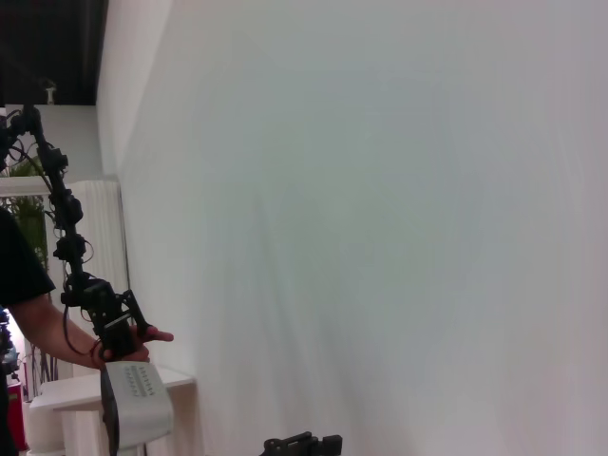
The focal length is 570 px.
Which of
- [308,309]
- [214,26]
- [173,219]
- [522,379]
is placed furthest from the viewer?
[173,219]

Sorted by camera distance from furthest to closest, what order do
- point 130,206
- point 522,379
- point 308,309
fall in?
1. point 130,206
2. point 308,309
3. point 522,379

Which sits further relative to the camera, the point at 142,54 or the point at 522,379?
the point at 142,54

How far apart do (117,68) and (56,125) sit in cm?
194.3

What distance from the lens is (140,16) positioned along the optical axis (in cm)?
234.5

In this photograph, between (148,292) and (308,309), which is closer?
(308,309)

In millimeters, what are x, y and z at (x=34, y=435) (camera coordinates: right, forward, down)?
(-1492, 3136, 1111)

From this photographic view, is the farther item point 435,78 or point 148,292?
point 148,292

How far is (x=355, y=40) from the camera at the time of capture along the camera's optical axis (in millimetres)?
833

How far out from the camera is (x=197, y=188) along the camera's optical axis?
1.709 metres

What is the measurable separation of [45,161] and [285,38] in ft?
2.017

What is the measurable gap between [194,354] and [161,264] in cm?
53.4

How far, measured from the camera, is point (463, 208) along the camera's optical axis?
649mm

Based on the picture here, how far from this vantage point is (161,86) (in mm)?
2048

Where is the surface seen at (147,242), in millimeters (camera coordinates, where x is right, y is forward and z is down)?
(-726, 2568, 56)

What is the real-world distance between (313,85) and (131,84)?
1.933 m

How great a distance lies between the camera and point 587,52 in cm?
49.8

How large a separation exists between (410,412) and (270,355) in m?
0.521

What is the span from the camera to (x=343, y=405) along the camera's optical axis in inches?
37.37

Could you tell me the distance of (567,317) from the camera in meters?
0.535

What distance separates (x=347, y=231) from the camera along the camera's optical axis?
894 mm

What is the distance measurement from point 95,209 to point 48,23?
75.23 inches

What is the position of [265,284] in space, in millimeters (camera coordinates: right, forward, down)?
(-98, 1242, 118)
